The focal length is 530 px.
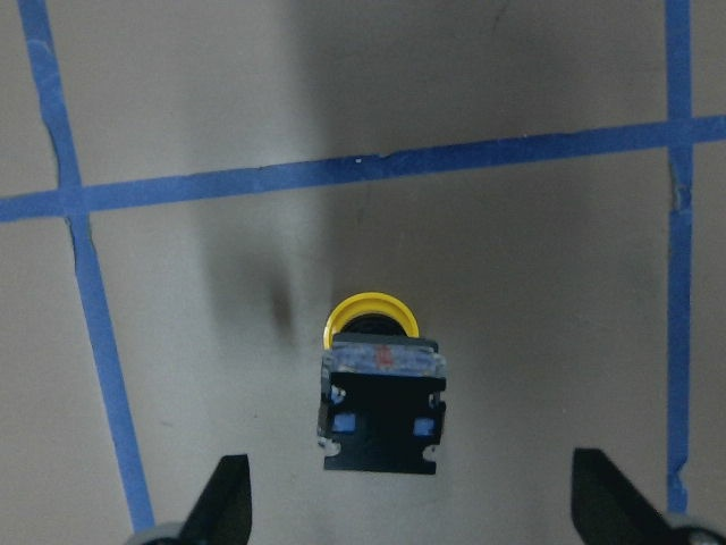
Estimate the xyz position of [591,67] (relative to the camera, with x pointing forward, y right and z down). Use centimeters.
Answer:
(20.6, 8.5, -7.9)

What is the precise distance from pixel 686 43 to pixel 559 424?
0.165 meters

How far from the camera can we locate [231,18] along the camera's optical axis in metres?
0.200

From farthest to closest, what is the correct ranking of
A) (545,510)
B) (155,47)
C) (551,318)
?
(545,510)
(551,318)
(155,47)

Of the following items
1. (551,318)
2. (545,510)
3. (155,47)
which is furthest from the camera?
(545,510)

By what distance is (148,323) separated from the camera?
0.737 ft

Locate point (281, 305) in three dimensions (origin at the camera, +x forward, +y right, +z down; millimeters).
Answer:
(224, -38, 15)

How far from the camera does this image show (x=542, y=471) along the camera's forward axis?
0.243 meters

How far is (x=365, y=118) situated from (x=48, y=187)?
0.130 metres

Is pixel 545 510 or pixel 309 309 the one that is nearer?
pixel 309 309

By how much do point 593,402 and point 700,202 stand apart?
0.096m

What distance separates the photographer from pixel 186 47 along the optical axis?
0.661 feet

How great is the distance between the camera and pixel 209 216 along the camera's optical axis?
0.215 meters

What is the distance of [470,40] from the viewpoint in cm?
20.3

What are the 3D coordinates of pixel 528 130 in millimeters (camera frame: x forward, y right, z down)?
(210, 62, -56)

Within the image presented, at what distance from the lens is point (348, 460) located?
159 mm

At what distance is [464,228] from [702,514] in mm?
181

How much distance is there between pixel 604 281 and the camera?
22.4 centimetres

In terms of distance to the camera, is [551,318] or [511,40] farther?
[551,318]

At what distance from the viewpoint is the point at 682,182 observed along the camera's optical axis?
0.217 m

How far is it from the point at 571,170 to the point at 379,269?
8.7cm

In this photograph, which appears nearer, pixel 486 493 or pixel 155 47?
pixel 155 47

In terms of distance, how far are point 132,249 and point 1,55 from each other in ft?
0.283
